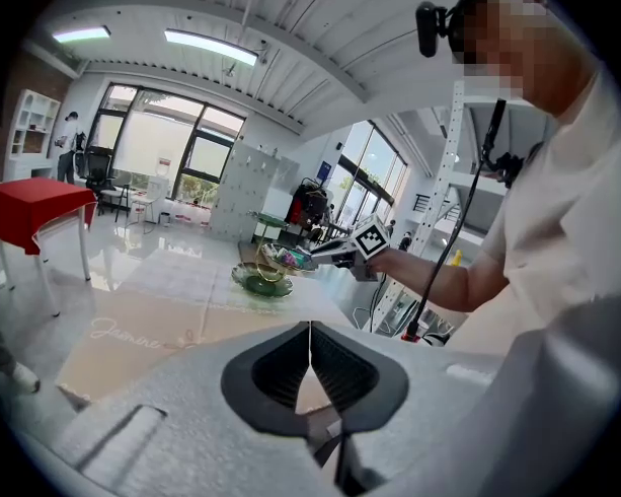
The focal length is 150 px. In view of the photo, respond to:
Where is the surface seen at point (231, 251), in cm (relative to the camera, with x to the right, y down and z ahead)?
(-140.2, 4.6, 255.2)

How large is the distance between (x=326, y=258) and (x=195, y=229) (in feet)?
10.432

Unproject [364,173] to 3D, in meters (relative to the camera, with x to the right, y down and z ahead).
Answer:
(1.683, -2.345, 4.382)

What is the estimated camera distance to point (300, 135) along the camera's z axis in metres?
3.016

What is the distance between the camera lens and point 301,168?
3.323 m

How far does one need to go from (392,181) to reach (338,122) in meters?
3.856

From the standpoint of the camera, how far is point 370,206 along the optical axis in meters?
4.960

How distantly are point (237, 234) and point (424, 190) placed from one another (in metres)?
6.634

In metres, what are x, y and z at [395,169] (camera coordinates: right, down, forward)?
(3.138, -2.906, 4.859)

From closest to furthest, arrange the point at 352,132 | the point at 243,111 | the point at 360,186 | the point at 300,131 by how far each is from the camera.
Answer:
the point at 243,111, the point at 300,131, the point at 352,132, the point at 360,186

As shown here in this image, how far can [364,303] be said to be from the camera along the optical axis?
7.393ft

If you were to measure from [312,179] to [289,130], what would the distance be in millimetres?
1242

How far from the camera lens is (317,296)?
0.701m

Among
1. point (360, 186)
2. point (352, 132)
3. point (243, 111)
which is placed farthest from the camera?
point (360, 186)

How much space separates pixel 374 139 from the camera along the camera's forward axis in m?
4.092

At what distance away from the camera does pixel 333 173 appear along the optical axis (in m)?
3.966

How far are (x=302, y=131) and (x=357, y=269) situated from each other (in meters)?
3.702

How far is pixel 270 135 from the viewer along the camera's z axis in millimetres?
2739

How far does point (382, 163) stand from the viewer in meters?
4.561

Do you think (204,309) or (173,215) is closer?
(204,309)

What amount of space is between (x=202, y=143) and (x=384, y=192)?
553.5cm

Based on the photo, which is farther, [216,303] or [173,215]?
[173,215]

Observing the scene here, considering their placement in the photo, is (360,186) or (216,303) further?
(360,186)
